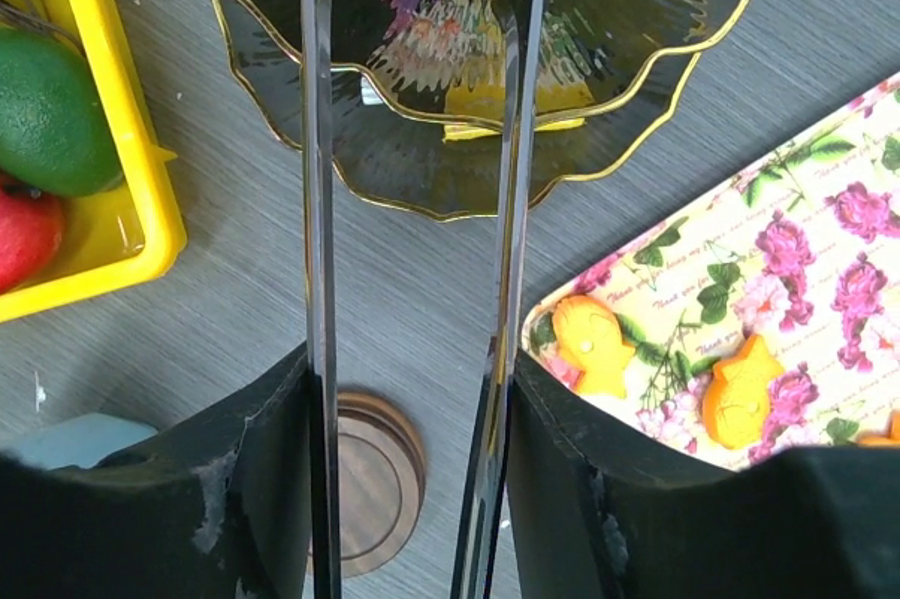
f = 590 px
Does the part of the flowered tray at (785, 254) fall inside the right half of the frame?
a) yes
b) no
a
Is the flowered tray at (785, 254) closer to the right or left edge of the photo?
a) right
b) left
a
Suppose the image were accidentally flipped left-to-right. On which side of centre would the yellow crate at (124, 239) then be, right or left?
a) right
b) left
a
